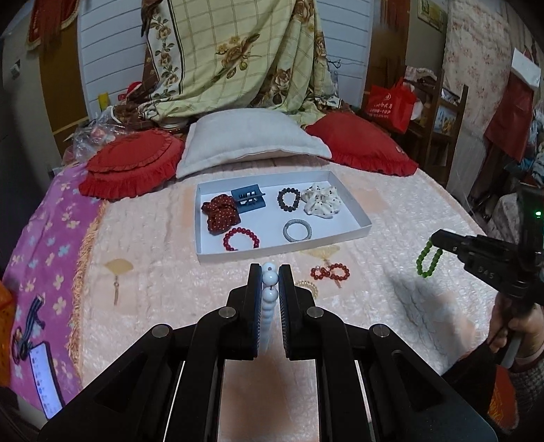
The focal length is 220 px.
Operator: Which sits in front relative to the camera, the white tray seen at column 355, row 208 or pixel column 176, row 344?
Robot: pixel column 176, row 344
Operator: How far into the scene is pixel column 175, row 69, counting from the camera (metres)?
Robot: 0.796 m
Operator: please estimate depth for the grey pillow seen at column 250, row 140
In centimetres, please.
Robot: 53.8 cm
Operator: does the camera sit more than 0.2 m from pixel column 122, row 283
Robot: yes
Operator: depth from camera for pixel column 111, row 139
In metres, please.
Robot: 0.712 m
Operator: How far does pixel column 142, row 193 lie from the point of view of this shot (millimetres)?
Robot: 483 mm
